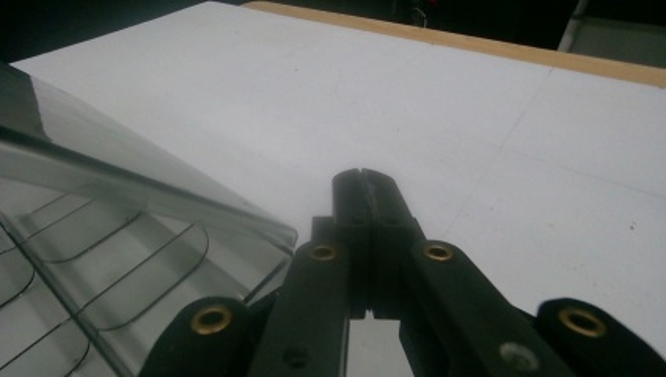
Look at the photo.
Compute the norm of the vector from the box at pixel <95, 266> to pixel <390, 231>. Measure in centimetres. Just the number.

16.9

Compute the norm of the vector from pixel <530, 203> to pixel <58, 305>. Measure in centimetres. Just the number.

24.6

Compute the norm of the vector from pixel <575, 157> to pixel <88, 209>. Measure in centimetres. Just the number.

30.7

Compute the norm of the vector from pixel <263, 27> to pixel <228, 156>. Measure in centimetres. Just the number.

28.3

Compute the depth of the box at pixel <95, 266> in camera coordinates. Measure in centimetres. Just the number.

17.4

Does pixel <228, 156> lie beyond 40 centimetres of the camera? Answer yes or no.

no

From where the camera is, is pixel <390, 231> the more distant one compared to pixel <530, 203>? Answer yes or no.

no

Looking from the camera, how much further away is pixel <88, 209> than pixel <58, 305> (centimetres)? Just the number.

4.8

